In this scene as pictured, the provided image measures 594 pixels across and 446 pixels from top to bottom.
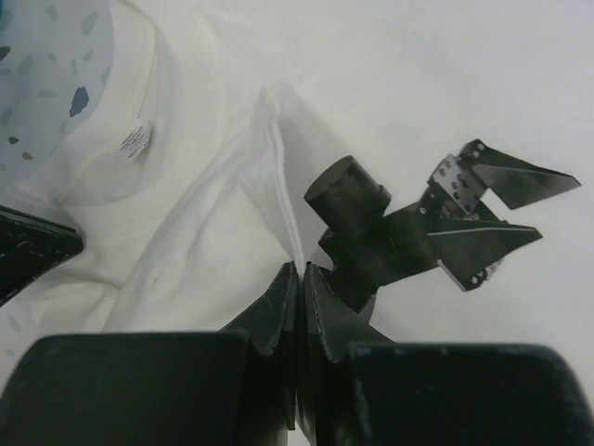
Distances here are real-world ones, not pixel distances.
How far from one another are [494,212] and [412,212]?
4.2 cm

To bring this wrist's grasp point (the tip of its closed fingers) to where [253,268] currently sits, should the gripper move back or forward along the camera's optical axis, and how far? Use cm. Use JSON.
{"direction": "forward", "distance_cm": 5.2}

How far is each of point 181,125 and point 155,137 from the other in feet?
0.064

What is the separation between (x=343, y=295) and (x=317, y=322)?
126 mm

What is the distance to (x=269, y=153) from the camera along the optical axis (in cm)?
19.2

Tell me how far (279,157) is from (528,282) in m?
0.145

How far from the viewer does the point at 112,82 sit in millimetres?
236

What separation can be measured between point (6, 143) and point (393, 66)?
0.270 metres

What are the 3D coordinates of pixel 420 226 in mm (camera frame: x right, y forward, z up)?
(63, 199, 1)

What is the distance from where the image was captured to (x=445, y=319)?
0.198 m

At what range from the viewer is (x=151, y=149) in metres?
0.232

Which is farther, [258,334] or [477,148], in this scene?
[477,148]

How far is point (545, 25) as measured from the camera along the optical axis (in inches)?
7.22

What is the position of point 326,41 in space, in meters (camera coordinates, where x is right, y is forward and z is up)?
(0.012, 0.207, 0.107)

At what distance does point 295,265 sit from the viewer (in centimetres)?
14.1

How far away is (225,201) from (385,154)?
0.093m

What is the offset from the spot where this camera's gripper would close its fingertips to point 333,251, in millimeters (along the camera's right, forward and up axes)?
(18, 60, 5)

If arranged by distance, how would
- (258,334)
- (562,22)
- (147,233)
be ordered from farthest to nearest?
1. (147,233)
2. (562,22)
3. (258,334)

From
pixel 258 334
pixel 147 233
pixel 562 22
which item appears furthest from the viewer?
pixel 147 233

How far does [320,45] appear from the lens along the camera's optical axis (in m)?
0.208

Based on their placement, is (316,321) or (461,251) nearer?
(316,321)

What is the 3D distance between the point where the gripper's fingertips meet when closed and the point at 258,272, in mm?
57

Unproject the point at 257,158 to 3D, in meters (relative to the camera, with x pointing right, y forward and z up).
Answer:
(-0.025, 0.196, 0.038)

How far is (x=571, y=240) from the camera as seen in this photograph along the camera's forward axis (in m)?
0.184

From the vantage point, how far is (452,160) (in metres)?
0.195

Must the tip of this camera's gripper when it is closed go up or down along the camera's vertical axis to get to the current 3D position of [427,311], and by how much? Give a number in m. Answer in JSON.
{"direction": "down", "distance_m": 0.028}

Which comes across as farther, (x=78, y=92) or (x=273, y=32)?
(x=78, y=92)
